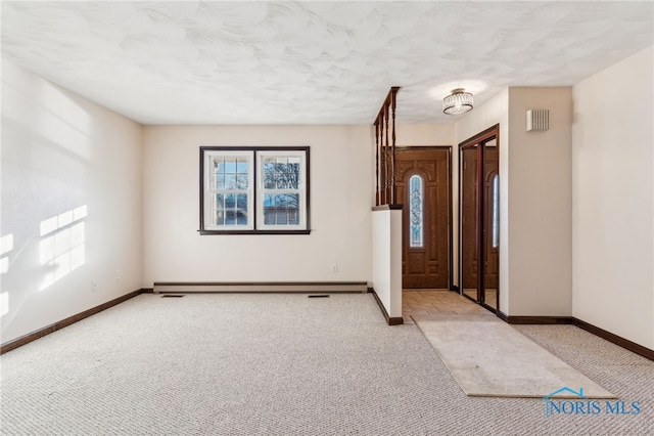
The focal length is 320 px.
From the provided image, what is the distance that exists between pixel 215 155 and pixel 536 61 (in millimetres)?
4244

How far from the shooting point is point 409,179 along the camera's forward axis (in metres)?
5.09

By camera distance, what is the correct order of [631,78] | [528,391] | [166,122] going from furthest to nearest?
[166,122] → [631,78] → [528,391]

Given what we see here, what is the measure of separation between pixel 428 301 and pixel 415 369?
2.09 m

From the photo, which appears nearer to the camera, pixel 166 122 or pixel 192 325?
pixel 192 325

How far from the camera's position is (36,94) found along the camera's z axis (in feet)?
10.3

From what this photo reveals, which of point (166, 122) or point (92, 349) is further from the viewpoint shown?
point (166, 122)

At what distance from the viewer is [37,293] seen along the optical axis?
123 inches

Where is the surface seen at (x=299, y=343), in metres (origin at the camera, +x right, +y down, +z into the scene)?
(-0.25, 1.17, 2.98)

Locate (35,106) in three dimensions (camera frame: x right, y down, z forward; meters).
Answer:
(-2.86, -1.09, 3.13)

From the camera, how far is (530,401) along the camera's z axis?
2033 millimetres

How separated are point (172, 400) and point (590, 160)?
4241 millimetres

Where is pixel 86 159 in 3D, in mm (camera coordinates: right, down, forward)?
(-2879, -703, 3816)

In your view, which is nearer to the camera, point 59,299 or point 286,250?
point 59,299

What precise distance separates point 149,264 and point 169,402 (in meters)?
3.42

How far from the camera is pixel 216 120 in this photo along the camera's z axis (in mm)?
4676

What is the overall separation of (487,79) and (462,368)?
2.79 meters

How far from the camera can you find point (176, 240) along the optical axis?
4.95 m

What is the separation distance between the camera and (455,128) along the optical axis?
4.97 m

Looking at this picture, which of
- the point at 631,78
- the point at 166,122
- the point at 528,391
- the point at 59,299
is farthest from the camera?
the point at 166,122

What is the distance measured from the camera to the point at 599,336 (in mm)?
3119

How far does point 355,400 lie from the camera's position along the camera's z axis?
2.05 m

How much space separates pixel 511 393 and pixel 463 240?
2916mm
